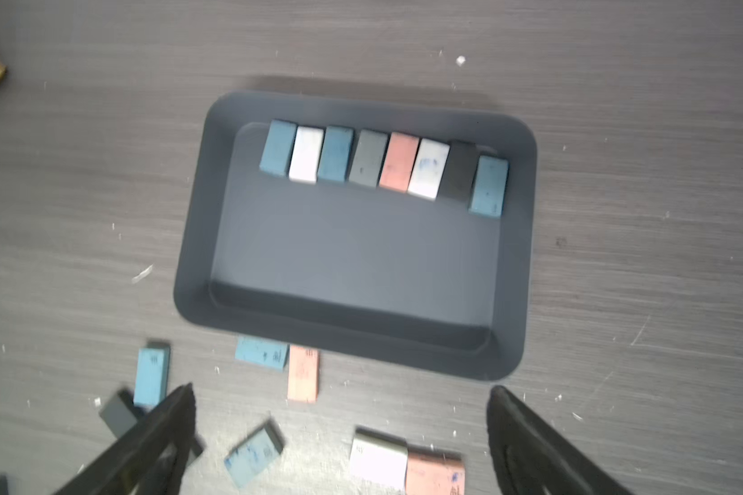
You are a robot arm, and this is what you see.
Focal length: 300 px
How far are the pincers' tips from the white eraser at x=308, y=137?
1) 16 centimetres
2) 23 centimetres
2) 23 centimetres
To get my fingers lined up with the blue eraser at x=488, y=193, which way and how far do I move sideways?
1) right by 12 centimetres
2) left by 12 centimetres
1) right by 12 centimetres
